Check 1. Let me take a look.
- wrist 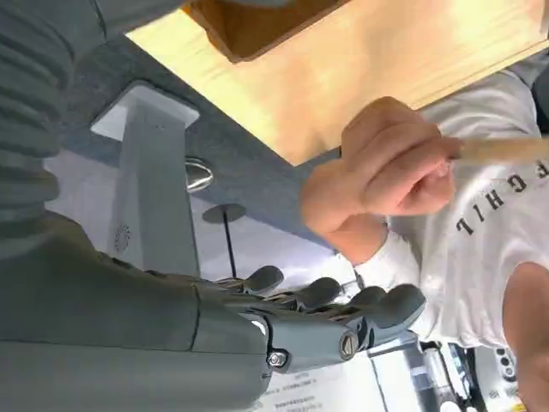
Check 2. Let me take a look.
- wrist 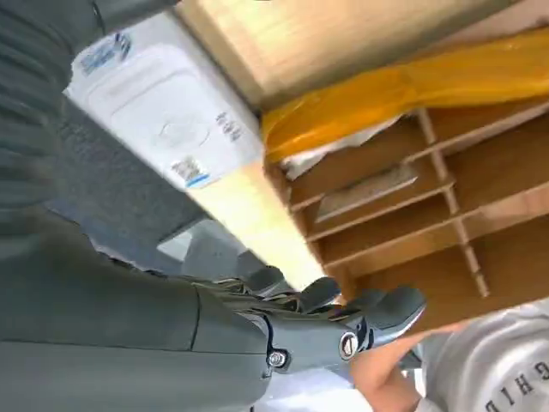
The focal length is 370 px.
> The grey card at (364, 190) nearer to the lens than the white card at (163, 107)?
Yep.
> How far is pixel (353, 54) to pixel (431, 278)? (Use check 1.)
About 41.8 cm.
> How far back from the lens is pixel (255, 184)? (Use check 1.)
About 202.2 cm.
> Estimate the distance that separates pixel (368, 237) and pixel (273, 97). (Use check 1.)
About 28.6 cm.
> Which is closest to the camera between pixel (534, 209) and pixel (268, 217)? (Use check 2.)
Pixel (534, 209).
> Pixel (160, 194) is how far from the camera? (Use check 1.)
About 122.0 cm.
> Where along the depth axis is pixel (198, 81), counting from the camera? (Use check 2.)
About 24.8 cm.
